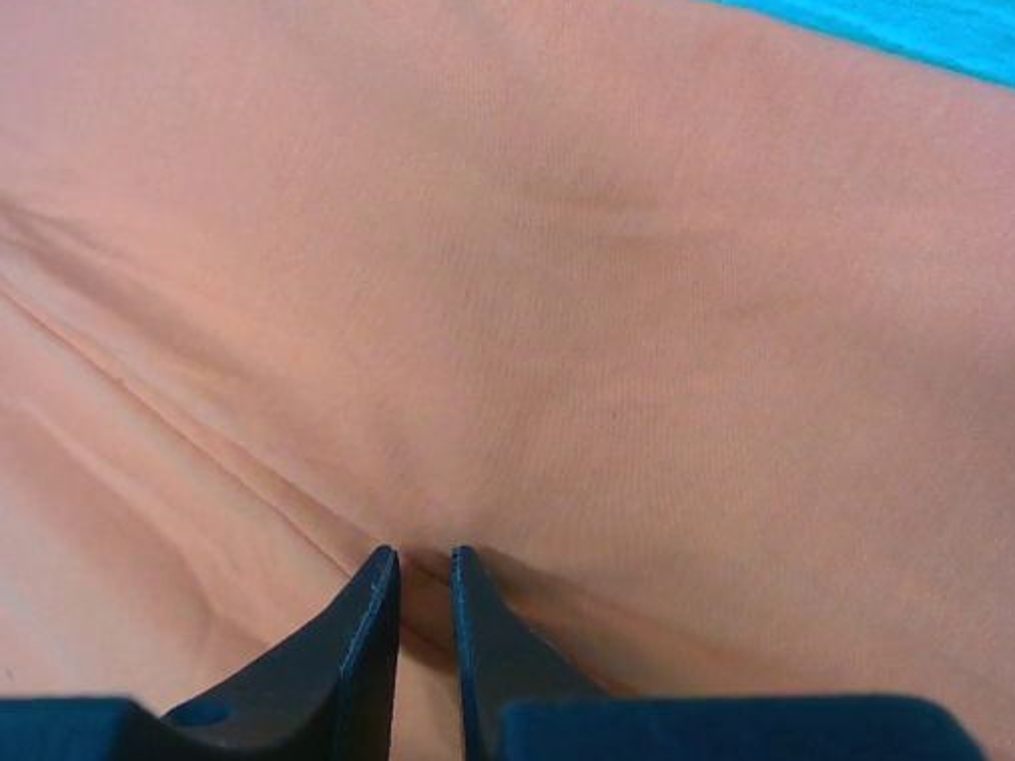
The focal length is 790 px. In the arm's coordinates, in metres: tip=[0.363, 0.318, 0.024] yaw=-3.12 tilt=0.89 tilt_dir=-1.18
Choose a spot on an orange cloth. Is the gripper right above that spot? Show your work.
Orange cloth: pixel (219, 286)
Where the gripper would land: (422, 566)
Gap right in the picture ≈ -0.044 m
Gap up in the picture ≈ 0.055 m
Picture right, in the arm's axes = (cos(yaw), sin(yaw)) = (cos(-3.12), sin(-3.12)) = (-1.000, -0.022)
Picture up, in the arm's axes = (-sin(yaw), cos(yaw)) = (0.022, -1.000)
Move = gap right · picture right + gap up · picture up = -0.044 · (-1.000, -0.022) + 0.055 · (0.022, -1.000) = (0.045, -0.054) m
Goal = tip + move = (0.363, 0.318) + (0.045, -0.054) = (0.408, 0.264) m
Length of the move = √(0.045² + (-0.054)²) = 0.070 m
Lined up (within 0.02 m)? 0.070 ≥ 0.02, so no
